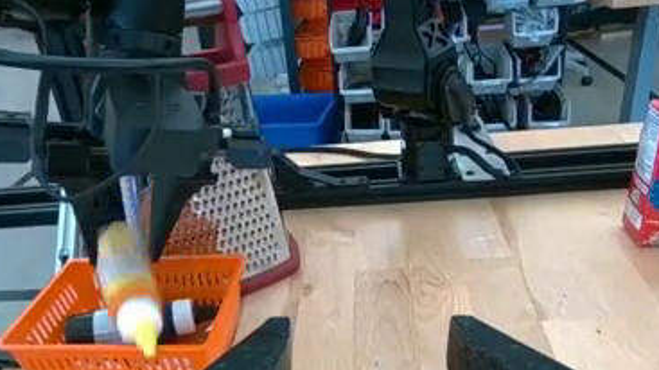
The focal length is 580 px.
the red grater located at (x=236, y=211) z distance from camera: 479 mm
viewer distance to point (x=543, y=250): 519 mm
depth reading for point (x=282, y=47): 2718 mm
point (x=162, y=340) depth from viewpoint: 429 mm
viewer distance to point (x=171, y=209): 390 mm
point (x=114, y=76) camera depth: 318 mm
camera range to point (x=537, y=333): 419 mm
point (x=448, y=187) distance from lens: 622 mm
